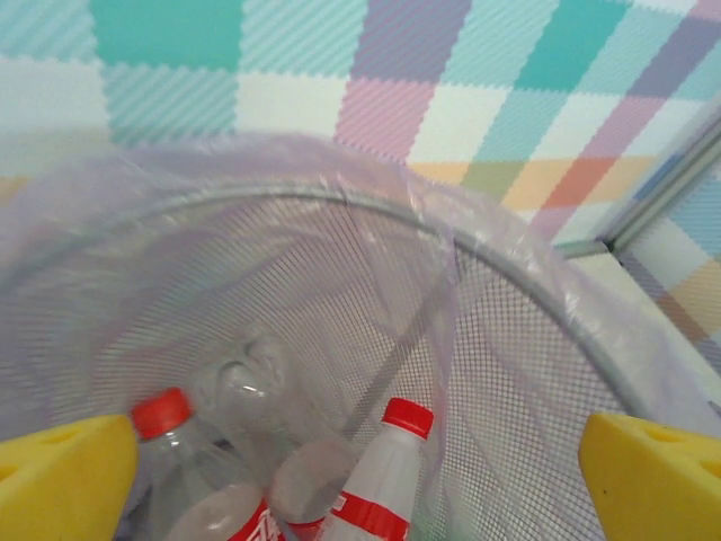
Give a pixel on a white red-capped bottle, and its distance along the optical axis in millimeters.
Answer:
[389,479], 247 millimeters

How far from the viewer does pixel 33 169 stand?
0.310m

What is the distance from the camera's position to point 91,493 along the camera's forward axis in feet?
0.260

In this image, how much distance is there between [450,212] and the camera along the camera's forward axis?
8.09 inches

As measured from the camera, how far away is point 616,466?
0.081m

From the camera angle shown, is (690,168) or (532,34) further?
(690,168)

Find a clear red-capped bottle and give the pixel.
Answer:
(180,451)

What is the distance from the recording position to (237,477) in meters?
0.252

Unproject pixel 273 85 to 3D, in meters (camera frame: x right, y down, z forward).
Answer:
(-0.061, -0.140, 0.331)

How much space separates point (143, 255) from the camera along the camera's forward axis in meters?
0.173

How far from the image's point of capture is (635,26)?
42.3 cm

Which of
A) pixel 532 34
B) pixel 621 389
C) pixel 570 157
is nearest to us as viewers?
pixel 621 389

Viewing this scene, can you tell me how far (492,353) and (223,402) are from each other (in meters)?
0.146

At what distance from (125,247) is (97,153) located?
20.1cm

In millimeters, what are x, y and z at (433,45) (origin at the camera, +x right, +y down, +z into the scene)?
(64, -183, 356)

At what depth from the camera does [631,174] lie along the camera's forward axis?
25.73 inches

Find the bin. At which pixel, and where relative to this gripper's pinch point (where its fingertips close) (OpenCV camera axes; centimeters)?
(338, 259), offset (-0.9, -4.1, 13.0)

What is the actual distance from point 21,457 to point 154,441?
0.638ft

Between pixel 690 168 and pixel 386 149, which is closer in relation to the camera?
pixel 386 149

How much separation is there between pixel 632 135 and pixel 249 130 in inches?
19.85
